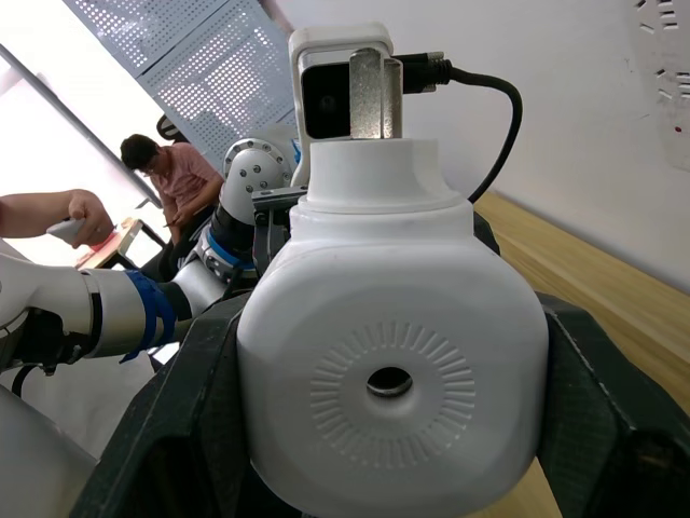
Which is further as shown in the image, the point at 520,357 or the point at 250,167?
the point at 250,167

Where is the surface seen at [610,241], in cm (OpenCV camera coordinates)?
(28.7, -1.8, 44.9)

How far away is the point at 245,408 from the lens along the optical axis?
0.251 ft

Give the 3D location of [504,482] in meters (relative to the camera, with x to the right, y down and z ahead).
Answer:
(0.030, 0.042, 0.077)

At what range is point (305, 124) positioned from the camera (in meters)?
0.201

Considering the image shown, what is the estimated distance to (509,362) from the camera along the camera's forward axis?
72mm

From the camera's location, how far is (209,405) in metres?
0.062

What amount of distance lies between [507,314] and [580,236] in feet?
1.669

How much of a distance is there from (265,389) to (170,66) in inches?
57.27

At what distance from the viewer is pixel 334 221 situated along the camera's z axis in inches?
2.99

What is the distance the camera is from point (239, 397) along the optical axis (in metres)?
0.078

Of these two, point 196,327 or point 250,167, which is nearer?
point 196,327

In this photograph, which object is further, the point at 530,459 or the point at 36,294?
the point at 36,294

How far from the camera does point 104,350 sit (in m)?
0.313

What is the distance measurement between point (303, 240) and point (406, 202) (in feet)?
0.067

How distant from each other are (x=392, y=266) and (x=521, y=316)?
0.079ft

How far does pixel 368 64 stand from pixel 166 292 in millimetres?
329

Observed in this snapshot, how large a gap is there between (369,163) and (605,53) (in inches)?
12.30

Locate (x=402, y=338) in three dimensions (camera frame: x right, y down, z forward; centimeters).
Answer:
(1.0, 1.4, 7.2)

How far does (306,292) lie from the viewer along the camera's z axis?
0.230 feet

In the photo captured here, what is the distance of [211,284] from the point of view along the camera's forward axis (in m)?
0.367

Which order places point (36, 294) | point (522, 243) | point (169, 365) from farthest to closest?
point (522, 243), point (36, 294), point (169, 365)

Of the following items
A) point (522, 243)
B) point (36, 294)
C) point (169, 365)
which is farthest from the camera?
point (522, 243)
